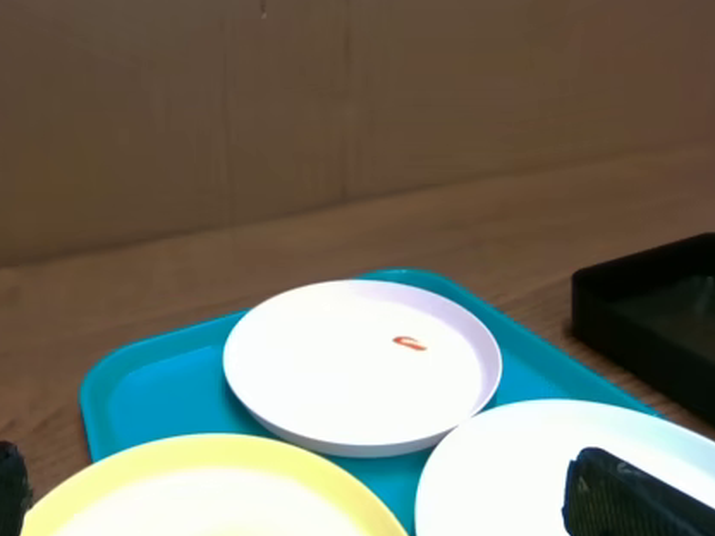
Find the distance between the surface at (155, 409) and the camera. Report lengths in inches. About 13.9 inches from the camera.
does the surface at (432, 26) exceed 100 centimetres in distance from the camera no
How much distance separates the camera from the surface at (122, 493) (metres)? Roughly 0.267 metres.
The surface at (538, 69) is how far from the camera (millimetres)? It's about 743 millimetres away.
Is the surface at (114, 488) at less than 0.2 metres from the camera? no
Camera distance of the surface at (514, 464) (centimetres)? The depth is 31.2 centimetres.
